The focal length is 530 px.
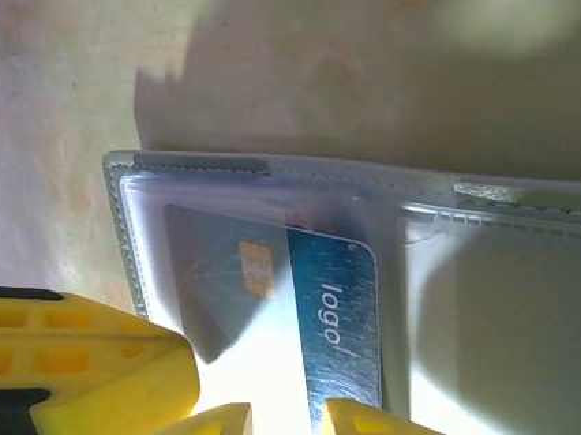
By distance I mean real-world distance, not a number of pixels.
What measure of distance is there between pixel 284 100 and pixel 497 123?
4.1cm

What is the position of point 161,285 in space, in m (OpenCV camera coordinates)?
(-0.034, 0.018, 0.139)

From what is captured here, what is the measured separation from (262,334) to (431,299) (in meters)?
0.04

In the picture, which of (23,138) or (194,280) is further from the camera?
(23,138)

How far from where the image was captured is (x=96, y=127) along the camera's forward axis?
15.6 centimetres

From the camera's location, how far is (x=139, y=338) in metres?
0.12

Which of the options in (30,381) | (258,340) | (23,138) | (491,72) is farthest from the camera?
(23,138)

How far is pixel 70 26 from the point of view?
0.15m

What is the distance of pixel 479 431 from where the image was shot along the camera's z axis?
88mm

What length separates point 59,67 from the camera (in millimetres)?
161

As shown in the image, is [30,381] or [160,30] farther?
[160,30]

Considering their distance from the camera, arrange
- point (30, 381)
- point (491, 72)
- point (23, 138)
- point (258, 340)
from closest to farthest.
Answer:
point (491, 72), point (30, 381), point (258, 340), point (23, 138)

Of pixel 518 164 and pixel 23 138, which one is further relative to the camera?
pixel 23 138

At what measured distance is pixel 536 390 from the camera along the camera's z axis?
80 millimetres

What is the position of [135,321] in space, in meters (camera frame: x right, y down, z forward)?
(-0.036, 0.024, 0.124)

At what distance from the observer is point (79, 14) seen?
0.14 m

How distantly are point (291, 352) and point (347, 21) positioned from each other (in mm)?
65

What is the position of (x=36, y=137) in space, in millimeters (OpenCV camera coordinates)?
(-92, -29, 189)

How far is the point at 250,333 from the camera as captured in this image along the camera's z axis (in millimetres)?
118

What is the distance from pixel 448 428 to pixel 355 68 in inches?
2.47

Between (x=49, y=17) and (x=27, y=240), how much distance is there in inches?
4.40

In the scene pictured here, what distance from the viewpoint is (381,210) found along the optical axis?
8.5 cm

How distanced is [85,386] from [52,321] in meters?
0.03
